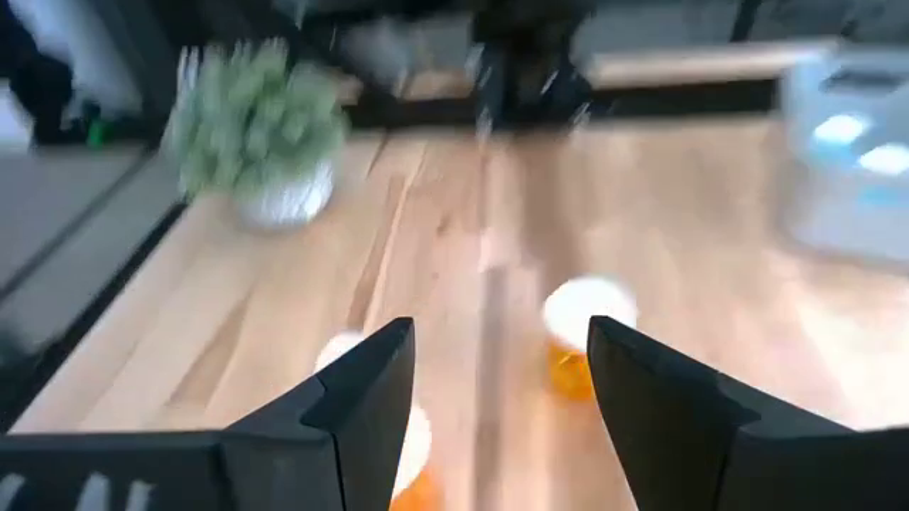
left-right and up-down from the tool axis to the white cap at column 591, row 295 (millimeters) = right by 60 and down by 58
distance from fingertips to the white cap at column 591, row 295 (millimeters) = 165
